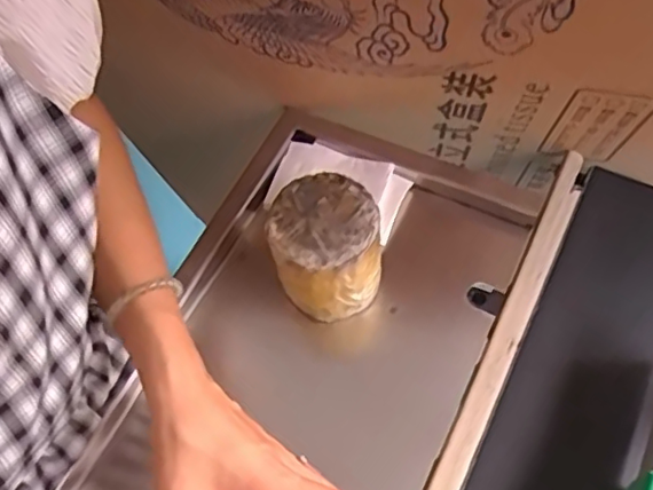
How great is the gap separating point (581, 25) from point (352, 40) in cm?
15.8

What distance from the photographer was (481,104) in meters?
0.569

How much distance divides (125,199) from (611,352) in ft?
1.252

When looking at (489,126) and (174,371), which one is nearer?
(174,371)

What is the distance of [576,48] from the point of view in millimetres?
467

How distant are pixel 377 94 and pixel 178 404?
0.319m

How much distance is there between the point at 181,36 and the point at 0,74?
353mm

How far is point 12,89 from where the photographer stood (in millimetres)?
303

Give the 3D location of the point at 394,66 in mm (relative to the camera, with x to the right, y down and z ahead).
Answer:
(53, -139, 528)

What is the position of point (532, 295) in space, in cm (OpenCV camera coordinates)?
(17.1, 4.2, 56.2)

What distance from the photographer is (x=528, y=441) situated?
53.8cm

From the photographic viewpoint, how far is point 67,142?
1.103 ft

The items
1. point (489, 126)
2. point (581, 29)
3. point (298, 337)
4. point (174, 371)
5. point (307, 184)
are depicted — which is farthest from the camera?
point (298, 337)

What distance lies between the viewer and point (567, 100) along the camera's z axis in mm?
528

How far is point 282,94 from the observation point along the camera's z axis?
0.628 meters

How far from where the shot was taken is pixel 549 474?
0.522m

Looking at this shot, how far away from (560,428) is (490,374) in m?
0.067

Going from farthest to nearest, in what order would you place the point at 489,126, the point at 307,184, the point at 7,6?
1. the point at 489,126
2. the point at 307,184
3. the point at 7,6

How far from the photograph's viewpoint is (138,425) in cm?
55.6

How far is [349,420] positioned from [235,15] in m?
0.468

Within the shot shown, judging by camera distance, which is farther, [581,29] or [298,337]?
[298,337]

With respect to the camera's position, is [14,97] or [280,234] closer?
[14,97]

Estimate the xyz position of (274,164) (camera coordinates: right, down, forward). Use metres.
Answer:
(-0.048, -0.074, 0.617)
